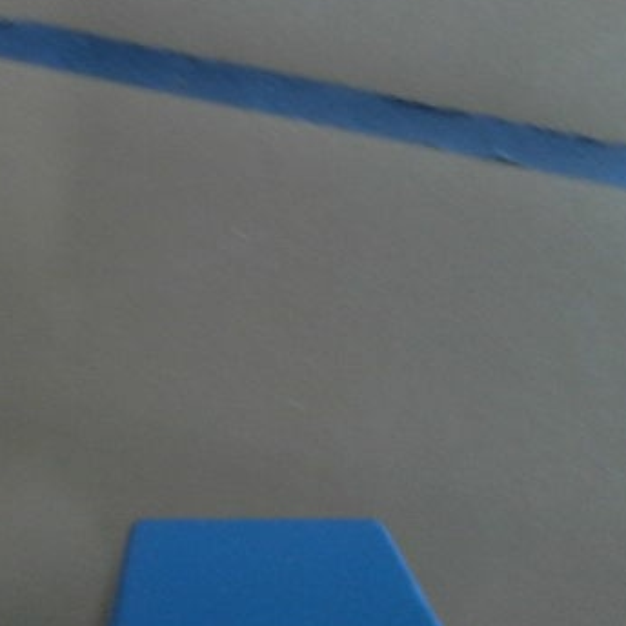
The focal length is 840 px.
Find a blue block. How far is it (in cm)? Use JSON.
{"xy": [217, 594], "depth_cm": 12.8}
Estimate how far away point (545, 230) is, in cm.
19.5
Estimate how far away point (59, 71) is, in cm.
19.7
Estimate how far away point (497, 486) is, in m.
0.19
